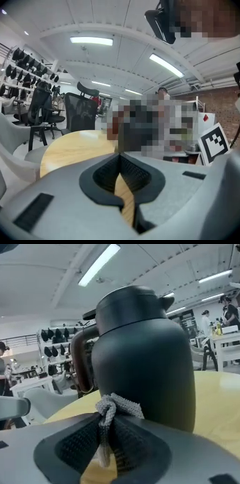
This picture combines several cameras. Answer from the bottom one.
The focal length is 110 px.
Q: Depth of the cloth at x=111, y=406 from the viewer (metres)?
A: 0.102 m
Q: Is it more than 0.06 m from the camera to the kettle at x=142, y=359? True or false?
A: True
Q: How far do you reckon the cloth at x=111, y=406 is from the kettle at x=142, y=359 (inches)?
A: 2.1 in
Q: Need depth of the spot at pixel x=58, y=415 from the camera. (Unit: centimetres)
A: 29.4 cm
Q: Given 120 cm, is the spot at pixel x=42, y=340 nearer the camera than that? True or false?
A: False
